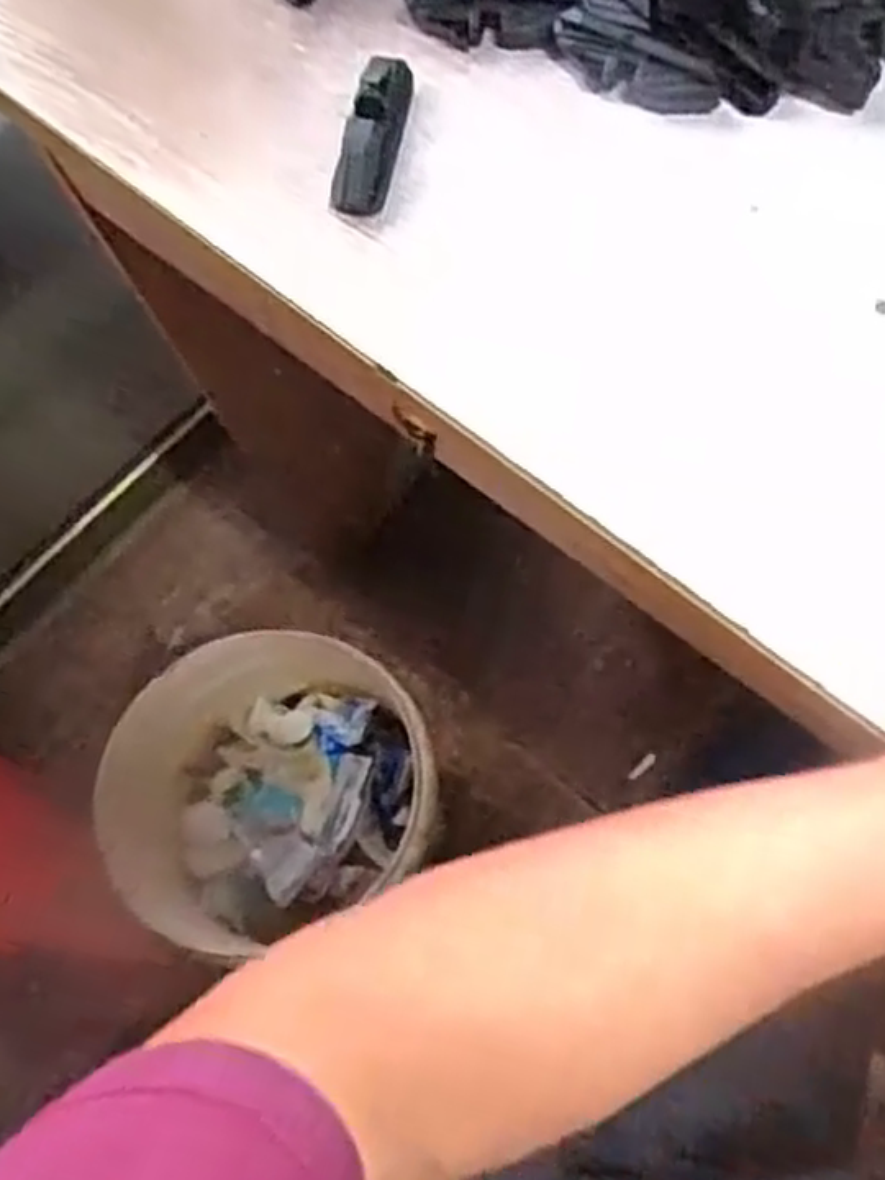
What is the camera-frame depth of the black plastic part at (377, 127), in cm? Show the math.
Opposite edges: (393, 57), (353, 217)
Physical size across the view ≈ 6.5 cm
Apparent size = √((393 - 353)² + (217 - 57)²) = 165 px
Focal length ≈ 1100 px
Depth = focal length × physical size / apparent size = 1100 × 6.5 / 165 = 43.3 cm
